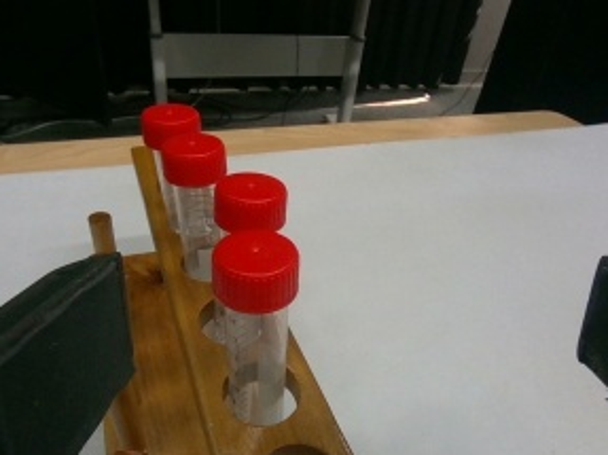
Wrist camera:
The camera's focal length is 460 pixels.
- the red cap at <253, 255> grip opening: 2 cm
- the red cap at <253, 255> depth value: 11 cm
